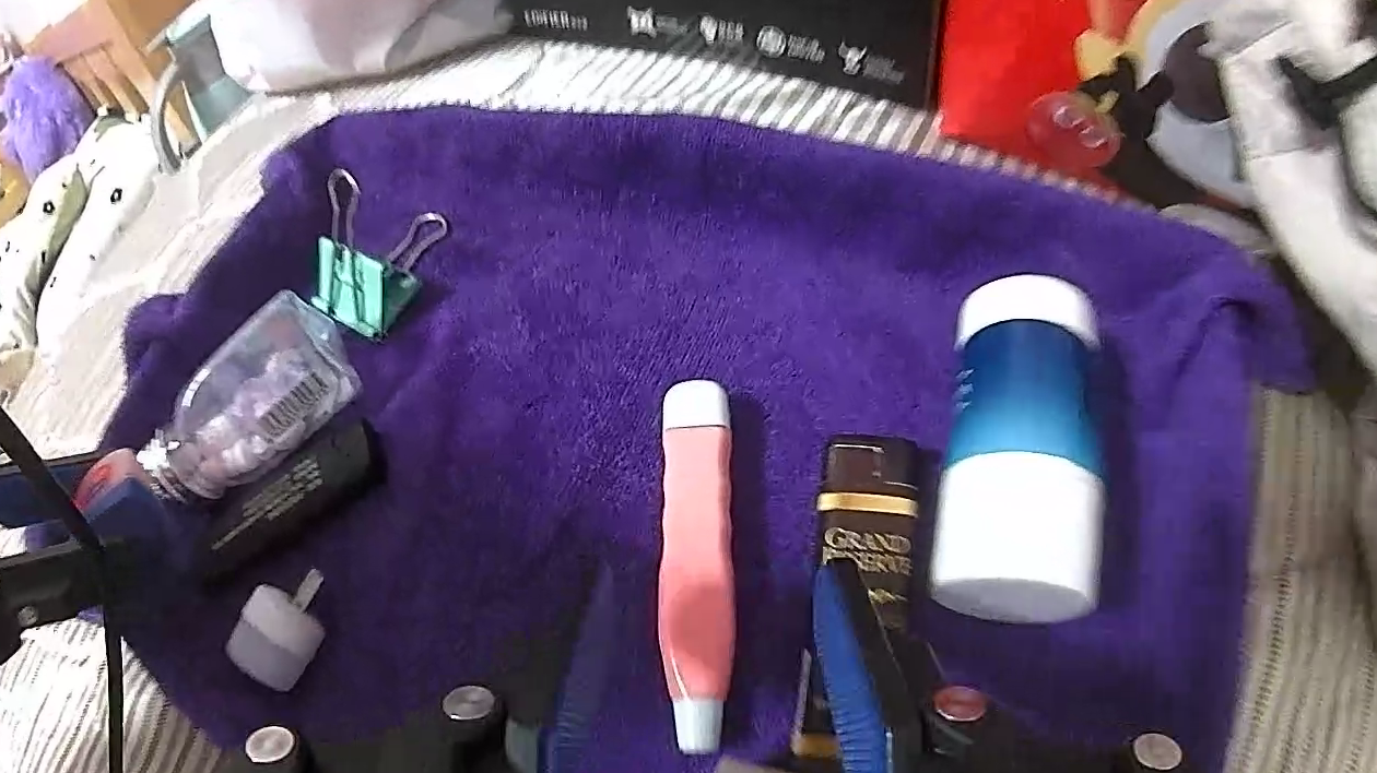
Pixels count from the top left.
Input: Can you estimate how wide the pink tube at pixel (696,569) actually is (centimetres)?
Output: My estimate is 1.7 centimetres.
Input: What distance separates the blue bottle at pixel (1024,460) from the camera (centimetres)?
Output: The blue bottle at pixel (1024,460) sits about 12.4 centimetres away.
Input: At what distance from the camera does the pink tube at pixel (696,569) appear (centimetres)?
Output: About 14.4 centimetres.
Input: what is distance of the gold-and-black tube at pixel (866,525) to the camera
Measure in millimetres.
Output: It's 146 millimetres away.
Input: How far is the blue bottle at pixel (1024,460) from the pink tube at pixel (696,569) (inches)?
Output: Around 2.9 inches.
